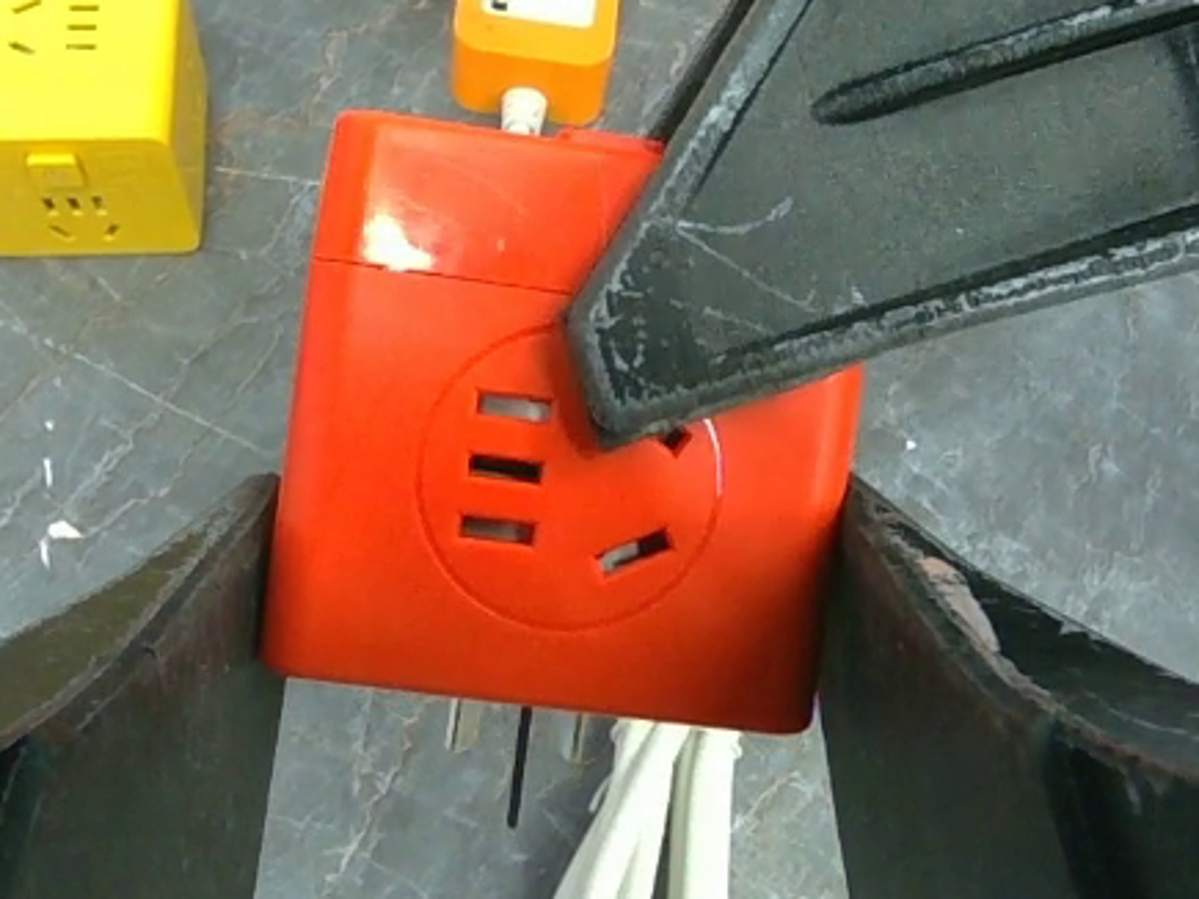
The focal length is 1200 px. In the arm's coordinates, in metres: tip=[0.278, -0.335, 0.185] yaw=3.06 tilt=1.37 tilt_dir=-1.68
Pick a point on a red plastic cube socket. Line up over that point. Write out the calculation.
Red plastic cube socket: at (514, 569)
Where the gripper would land: (554, 503)
Offset right in the picture ≈ -0.007 m
Offset up in the picture ≈ -0.015 m
Picture right, in the arm's axes = (cos(yaw), sin(yaw)) = (cos(3.06), sin(3.06)) = (-0.997, 0.082)
Picture up, in the arm's axes = (-sin(yaw), cos(yaw)) = (-0.082, -0.997)
Move = offset right × picture right + offset up × picture up = -0.007 × (-0.997, 0.082) + (-0.015) × (-0.082, -0.997) = (0.008, 0.014) m
New position = tip + move = (0.278, -0.335) + (0.008, 0.014) = (0.286, -0.321) m
Length of the move = √(0.008² + 0.014²) = 0.016 m
Lined up already (within 0.02 m)? 0.016 < 0.02, so yes
